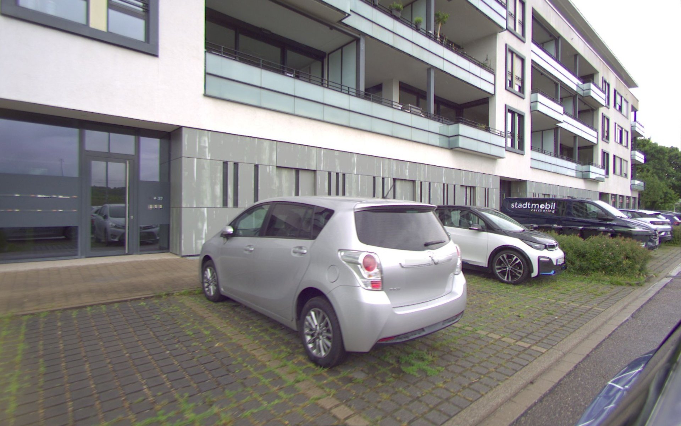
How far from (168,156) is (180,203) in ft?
5.08

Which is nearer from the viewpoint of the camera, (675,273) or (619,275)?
(619,275)

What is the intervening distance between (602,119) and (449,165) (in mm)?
27872

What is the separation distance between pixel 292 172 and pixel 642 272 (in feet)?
30.6

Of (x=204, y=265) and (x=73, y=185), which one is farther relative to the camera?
(x=73, y=185)

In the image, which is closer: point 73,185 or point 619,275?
point 619,275

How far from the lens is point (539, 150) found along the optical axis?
94.4ft

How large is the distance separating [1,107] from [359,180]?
9760 millimetres

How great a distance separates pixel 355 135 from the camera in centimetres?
1296

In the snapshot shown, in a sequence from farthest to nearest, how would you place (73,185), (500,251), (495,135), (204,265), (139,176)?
(495,135), (139,176), (73,185), (500,251), (204,265)

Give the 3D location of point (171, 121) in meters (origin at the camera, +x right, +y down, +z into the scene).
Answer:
(-4.12, -2.10, 8.84)

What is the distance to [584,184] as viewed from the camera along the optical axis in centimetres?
3088

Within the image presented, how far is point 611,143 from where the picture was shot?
1454 inches

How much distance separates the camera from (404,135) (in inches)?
589

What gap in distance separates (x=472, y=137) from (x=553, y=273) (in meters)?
11.7

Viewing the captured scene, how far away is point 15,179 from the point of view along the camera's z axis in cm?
770

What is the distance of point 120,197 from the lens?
9035 millimetres

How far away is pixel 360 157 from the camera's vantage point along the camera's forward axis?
43.2 feet

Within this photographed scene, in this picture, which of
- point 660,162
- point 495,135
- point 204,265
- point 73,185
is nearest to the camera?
point 204,265

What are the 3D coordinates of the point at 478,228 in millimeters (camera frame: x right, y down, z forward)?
(3768, 507, 9287)

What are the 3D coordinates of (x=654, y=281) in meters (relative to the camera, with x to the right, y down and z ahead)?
(6.98, 1.52, 7.71)

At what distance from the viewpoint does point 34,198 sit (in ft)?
26.0

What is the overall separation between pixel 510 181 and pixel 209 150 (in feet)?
69.2
